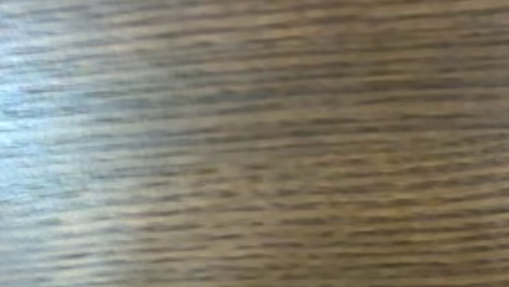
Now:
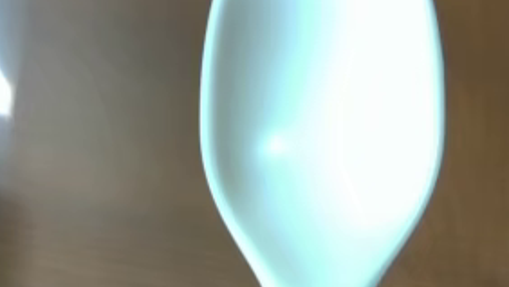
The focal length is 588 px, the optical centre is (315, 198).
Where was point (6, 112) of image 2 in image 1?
out of view
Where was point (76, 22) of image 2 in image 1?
out of view
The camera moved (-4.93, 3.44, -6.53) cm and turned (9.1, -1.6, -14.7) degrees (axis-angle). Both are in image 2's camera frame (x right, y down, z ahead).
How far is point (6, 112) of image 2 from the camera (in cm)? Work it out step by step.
Same point in image 1: out of view, so can't triangulate
Estimated depth ≈ 18.1 cm
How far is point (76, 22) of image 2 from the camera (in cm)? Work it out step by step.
Same point in image 1: out of view, so can't triangulate
Estimated depth ≈ 17.5 cm
